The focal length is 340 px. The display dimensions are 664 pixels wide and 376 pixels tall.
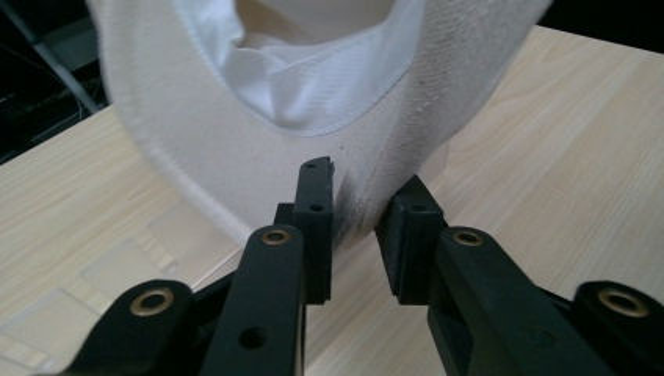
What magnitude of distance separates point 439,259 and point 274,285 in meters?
0.038

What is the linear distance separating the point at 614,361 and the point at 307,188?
0.071 metres

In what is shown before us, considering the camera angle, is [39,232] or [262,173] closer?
[262,173]

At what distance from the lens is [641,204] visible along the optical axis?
21.9 centimetres

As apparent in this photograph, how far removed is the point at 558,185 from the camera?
23.7 cm

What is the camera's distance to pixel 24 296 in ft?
0.824

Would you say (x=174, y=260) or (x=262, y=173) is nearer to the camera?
(x=262, y=173)

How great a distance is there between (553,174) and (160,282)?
0.866 feet

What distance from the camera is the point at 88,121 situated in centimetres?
38.7

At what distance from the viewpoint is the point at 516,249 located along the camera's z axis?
8.44 inches

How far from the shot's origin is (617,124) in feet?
0.856

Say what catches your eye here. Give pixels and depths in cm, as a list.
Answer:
- cloth (235, 149): 20.0 cm

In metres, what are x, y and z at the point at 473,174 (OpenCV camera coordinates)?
(0.106, -0.010, 0.254)

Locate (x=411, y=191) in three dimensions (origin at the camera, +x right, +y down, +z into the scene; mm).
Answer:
(21, 1, 92)

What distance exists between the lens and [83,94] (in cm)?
119.8

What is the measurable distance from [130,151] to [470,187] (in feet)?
1.047

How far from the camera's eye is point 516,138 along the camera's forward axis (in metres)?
0.269

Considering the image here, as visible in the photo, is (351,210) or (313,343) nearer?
(351,210)
